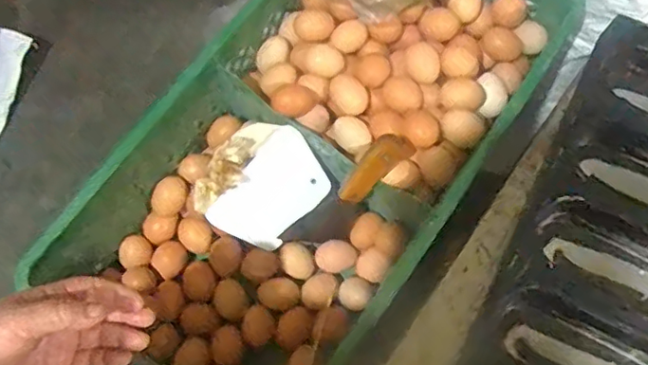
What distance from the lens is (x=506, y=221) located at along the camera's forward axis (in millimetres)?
593

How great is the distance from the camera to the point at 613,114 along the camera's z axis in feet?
2.023

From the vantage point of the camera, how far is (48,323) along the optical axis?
38.1 cm

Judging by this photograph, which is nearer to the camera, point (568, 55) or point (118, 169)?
point (118, 169)

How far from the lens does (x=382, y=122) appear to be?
2.341ft

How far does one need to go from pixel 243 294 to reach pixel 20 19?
1249 millimetres

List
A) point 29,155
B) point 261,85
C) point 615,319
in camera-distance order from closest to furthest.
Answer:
point 615,319 < point 261,85 < point 29,155

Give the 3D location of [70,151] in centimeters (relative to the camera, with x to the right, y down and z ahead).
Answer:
(-60.8, -7.6, 138.0)

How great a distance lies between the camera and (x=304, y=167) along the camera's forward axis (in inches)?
28.25

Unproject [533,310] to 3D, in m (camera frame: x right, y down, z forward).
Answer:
(0.195, 0.119, 0.551)

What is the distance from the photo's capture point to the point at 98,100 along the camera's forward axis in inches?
56.48

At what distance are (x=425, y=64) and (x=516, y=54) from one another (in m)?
0.126

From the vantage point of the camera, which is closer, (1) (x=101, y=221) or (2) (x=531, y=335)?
(2) (x=531, y=335)

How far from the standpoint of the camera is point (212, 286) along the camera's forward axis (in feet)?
2.349

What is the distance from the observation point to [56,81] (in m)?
1.453

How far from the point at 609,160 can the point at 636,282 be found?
123 mm

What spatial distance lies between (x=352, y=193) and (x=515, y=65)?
283 mm

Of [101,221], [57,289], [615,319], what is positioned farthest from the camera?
[101,221]

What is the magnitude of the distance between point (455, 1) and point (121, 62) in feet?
3.232

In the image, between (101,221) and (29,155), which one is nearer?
(101,221)

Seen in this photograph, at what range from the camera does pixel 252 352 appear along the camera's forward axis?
2.299 ft

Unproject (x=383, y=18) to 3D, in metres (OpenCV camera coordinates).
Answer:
(0.070, -0.195, 0.688)

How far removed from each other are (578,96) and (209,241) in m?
0.467
